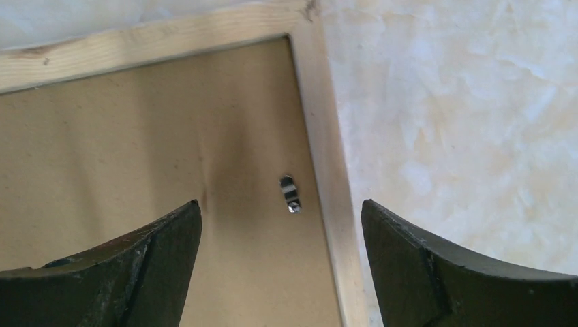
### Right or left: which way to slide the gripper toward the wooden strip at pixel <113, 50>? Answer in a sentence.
To line up with the wooden strip at pixel <113, 50>, the gripper must shift left.

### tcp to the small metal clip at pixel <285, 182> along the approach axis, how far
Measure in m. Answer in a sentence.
The remaining forward travel before the fingers are even with the small metal clip at pixel <285, 182> is 0.016 meters.

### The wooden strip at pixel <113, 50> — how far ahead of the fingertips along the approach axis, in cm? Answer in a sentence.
The along-axis distance from the fingertips to the wooden strip at pixel <113, 50> works out to 3.9 centimeters.

